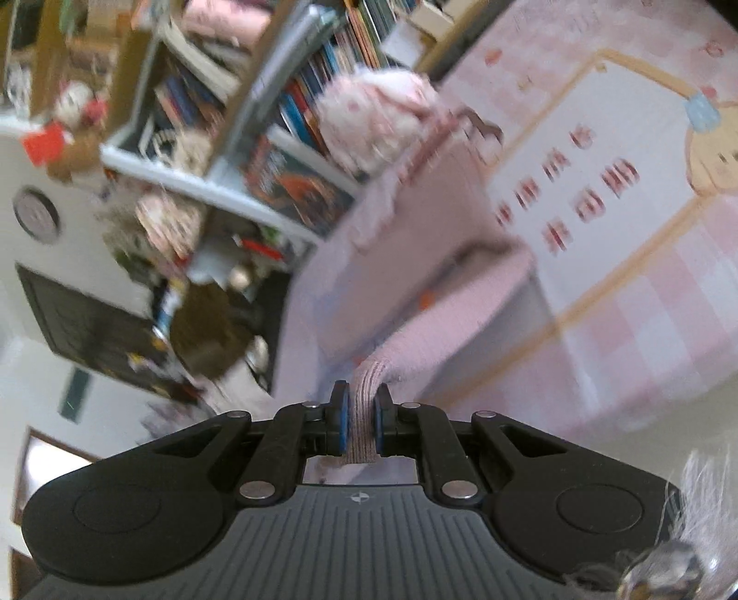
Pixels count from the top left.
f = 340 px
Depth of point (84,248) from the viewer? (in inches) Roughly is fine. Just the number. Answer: 47
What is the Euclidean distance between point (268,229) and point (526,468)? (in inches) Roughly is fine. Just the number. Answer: 40
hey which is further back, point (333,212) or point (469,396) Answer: point (333,212)
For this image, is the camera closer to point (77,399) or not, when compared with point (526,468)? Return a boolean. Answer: False
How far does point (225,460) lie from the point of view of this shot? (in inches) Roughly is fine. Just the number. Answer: 3
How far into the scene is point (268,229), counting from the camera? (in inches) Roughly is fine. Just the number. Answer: 39
